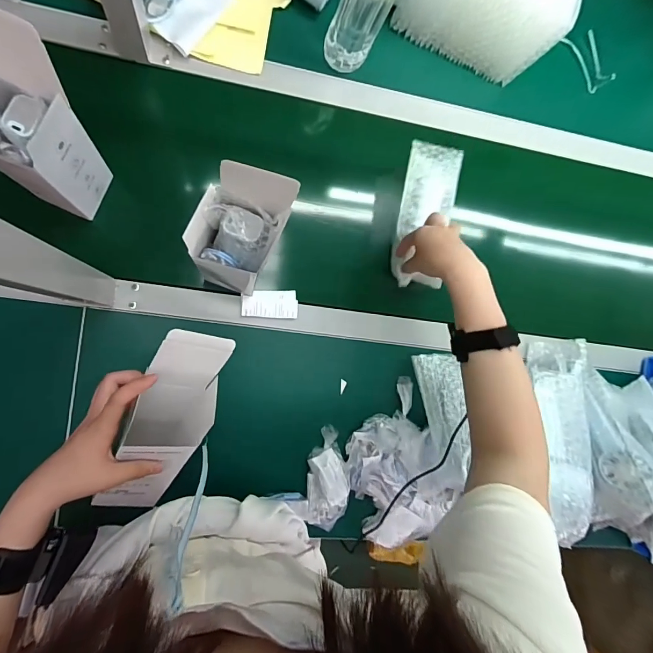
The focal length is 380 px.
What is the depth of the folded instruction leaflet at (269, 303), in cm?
55.0
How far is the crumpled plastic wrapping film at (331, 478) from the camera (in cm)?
55.6
